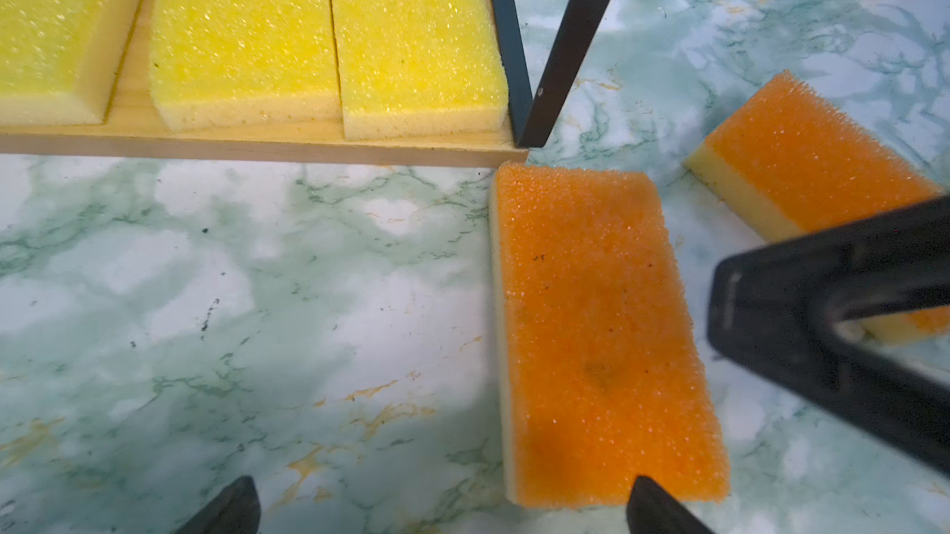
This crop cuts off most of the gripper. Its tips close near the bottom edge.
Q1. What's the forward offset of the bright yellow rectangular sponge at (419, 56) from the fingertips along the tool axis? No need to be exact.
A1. 12 cm from the fingertips.

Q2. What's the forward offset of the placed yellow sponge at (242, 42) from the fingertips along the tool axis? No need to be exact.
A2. 11 cm from the fingertips.

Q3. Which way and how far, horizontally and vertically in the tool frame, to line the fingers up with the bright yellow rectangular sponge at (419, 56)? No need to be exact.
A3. To line the gripper up with the bright yellow rectangular sponge at (419, 56) in its own frame, it should move 1 cm left and 9 cm up.

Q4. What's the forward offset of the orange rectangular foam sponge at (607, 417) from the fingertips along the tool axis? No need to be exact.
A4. 3 cm from the fingertips.

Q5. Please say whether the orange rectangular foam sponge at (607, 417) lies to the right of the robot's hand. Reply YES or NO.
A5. YES

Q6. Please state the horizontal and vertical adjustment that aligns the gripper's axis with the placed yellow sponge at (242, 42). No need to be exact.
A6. In the gripper's own frame, pointing the fingers straight at the placed yellow sponge at (242, 42) calls for a shift of 8 cm left and 10 cm up.

